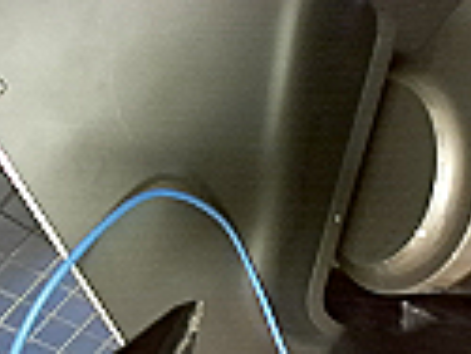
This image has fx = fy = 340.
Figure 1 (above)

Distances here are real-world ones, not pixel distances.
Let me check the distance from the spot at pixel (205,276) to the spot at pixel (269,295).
Straight line: 1.7 inches.
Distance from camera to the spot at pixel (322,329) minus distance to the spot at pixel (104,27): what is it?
The spot at pixel (322,329) sits 1.4 inches further back.
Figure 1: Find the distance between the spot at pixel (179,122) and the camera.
About 7.4 inches.
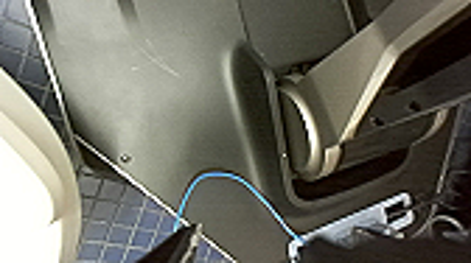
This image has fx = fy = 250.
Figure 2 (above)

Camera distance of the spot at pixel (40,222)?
Estimated at 6.6 inches.
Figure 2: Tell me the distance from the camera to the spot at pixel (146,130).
Around 11.5 inches.
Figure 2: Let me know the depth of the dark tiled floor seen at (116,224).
It's 22.1 inches away.
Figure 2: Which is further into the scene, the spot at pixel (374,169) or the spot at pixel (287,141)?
The spot at pixel (374,169).
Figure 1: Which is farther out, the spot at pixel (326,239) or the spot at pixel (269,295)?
The spot at pixel (269,295) lies farther out.
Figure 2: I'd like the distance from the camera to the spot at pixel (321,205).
13.0 inches.
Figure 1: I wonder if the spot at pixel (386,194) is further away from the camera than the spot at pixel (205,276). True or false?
False.
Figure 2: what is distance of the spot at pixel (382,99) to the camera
It's 8.3 inches away.
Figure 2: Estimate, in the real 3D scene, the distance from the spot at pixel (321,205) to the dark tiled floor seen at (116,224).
Close to 17.9 inches.
